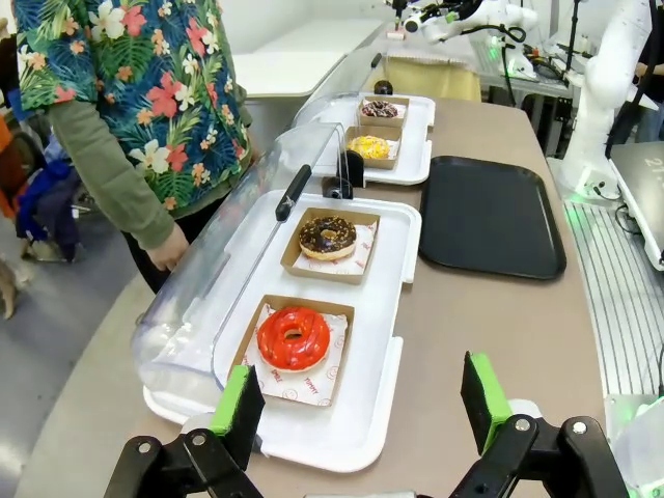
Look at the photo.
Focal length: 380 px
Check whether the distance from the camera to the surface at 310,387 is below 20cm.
no
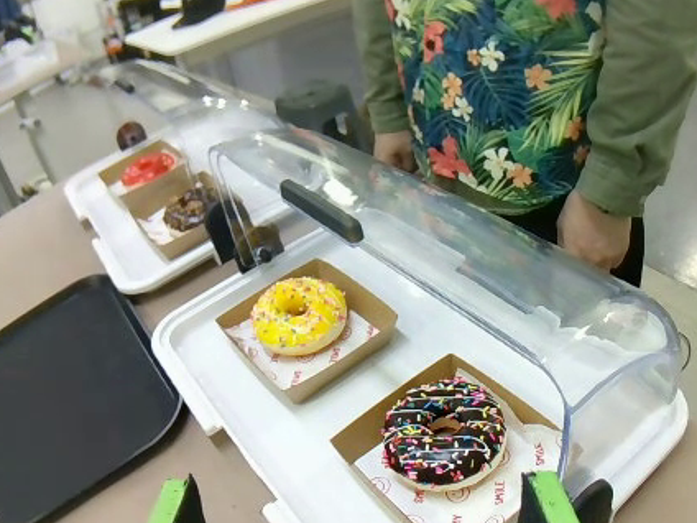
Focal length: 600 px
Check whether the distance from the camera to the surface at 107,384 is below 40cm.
no
